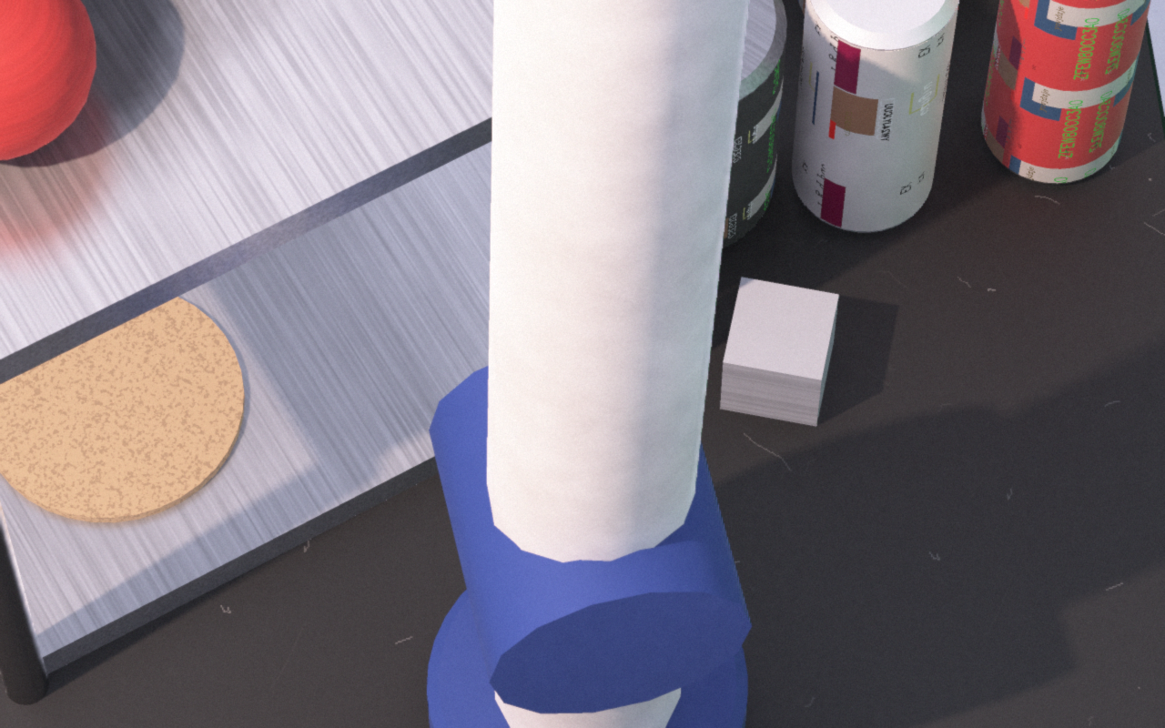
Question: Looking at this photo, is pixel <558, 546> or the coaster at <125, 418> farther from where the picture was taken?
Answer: the coaster at <125, 418>

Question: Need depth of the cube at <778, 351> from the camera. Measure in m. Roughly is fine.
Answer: 1.5 metres

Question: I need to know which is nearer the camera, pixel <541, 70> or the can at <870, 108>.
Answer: pixel <541, 70>

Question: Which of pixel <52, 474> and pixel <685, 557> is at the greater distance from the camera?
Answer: pixel <52, 474>

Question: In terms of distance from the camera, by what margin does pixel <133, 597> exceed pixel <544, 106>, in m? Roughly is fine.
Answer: 0.4 metres

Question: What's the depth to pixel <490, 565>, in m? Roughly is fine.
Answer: 1.3 metres

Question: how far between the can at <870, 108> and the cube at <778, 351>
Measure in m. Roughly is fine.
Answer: 0.1 metres

